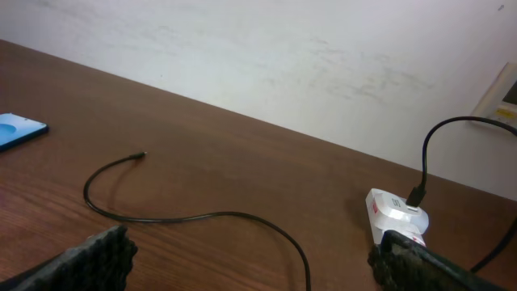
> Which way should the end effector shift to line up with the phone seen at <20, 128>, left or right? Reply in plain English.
With the gripper as reference, the phone seen at <20, 128> sits to the left.
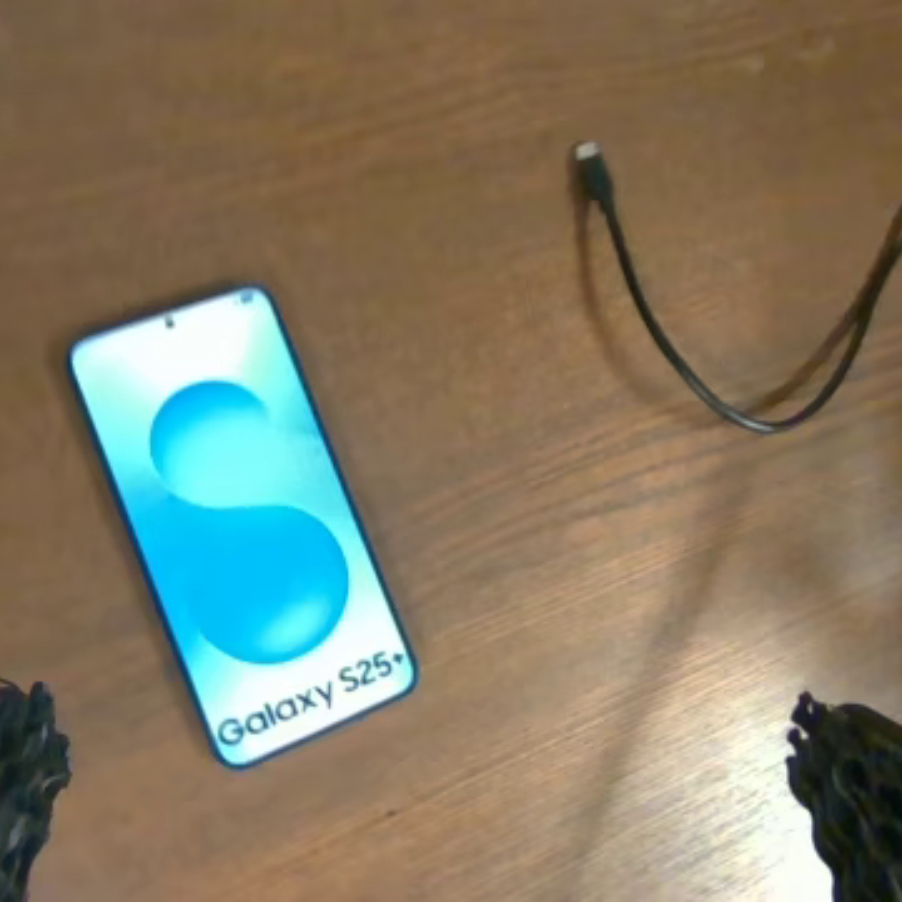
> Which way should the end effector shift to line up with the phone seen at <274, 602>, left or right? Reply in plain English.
With the gripper as reference, the phone seen at <274, 602> sits to the left.
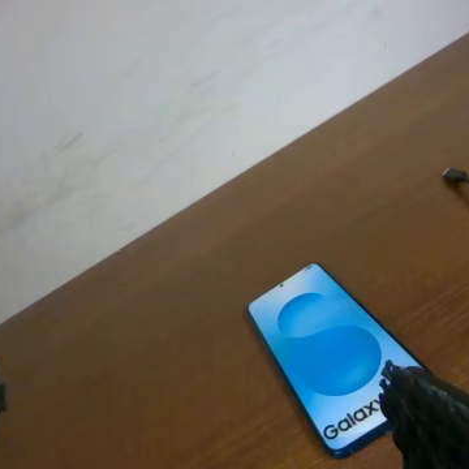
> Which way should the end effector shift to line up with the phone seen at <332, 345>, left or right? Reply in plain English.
With the gripper as reference, the phone seen at <332, 345> sits to the right.
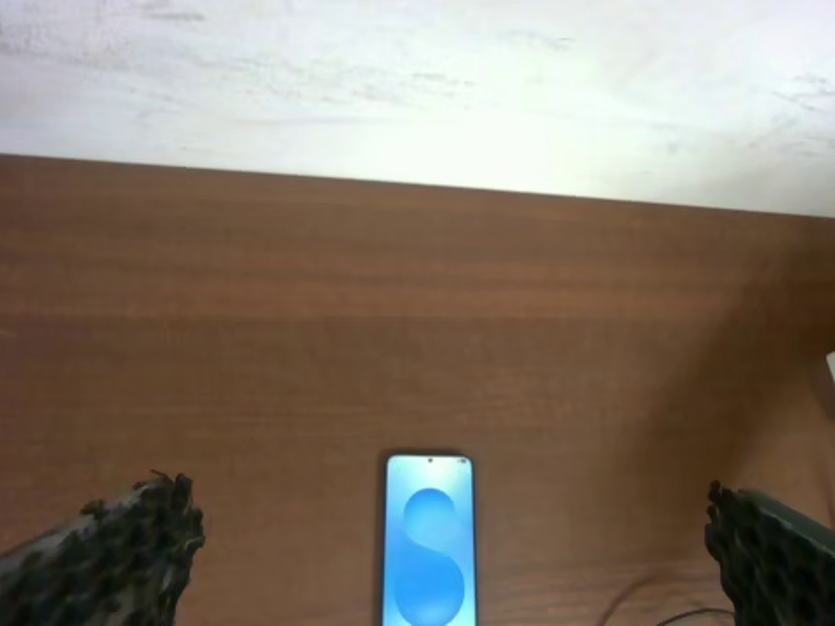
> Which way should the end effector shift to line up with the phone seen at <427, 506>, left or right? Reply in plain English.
With the gripper as reference, the phone seen at <427, 506> sits to the left.
